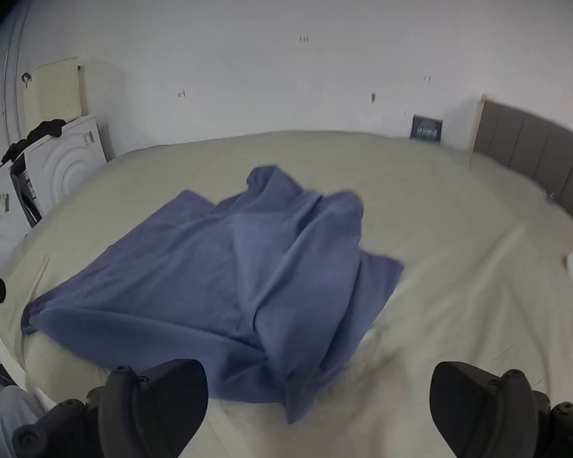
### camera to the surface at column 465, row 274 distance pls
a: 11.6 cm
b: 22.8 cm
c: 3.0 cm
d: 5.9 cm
b

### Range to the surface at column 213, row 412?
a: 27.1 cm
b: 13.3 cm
b

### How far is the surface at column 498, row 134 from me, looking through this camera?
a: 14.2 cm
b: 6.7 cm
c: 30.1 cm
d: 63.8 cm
d

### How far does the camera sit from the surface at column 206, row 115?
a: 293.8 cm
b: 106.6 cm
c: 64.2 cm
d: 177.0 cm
b

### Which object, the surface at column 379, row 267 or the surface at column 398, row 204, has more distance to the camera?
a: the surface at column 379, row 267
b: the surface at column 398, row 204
b

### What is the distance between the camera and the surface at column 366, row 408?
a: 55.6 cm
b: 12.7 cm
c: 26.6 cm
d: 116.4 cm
b

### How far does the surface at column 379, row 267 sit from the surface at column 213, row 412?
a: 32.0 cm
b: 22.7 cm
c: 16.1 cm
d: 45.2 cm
b

